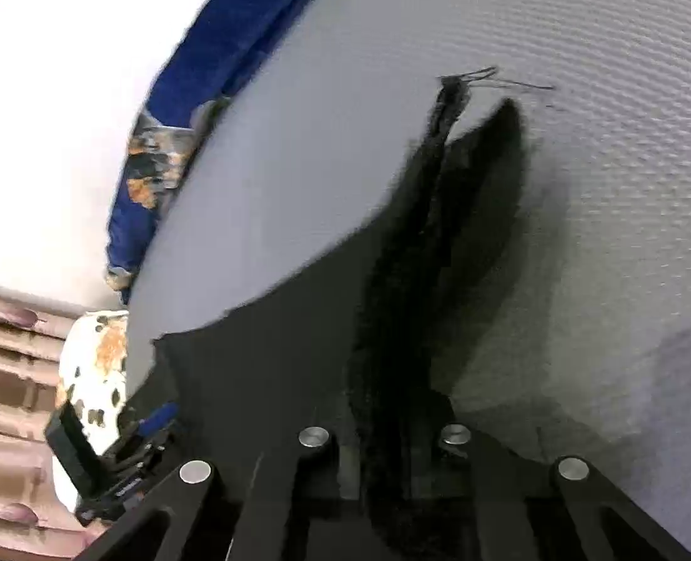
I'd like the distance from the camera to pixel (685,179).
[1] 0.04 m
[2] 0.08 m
2

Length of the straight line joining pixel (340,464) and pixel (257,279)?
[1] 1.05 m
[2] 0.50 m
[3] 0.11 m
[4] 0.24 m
4

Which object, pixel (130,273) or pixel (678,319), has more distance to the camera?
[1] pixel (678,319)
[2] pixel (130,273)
2

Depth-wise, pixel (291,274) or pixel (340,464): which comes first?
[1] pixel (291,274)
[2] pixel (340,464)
2

